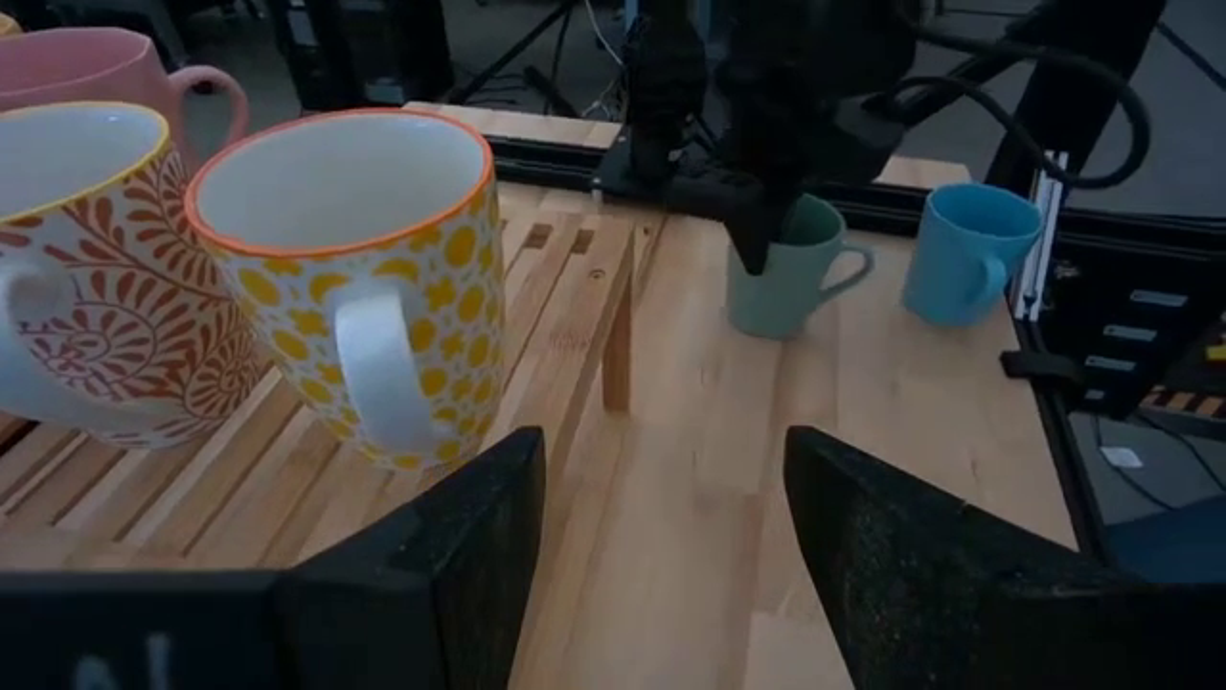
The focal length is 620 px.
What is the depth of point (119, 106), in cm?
21.3
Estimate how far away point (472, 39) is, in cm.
333.2
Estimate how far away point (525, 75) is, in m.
2.994
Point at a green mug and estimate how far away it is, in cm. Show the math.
Location: (784, 267)
Opposite edges: (729, 321), (846, 225)
Size in the image = √((846 - 729)² + (321 - 225)²) = 151 px
Physical size ≈ 12.2 cm
Depth = focal length × physical size / size in the image = 620 × 12.2 / 151 = 50.1 cm
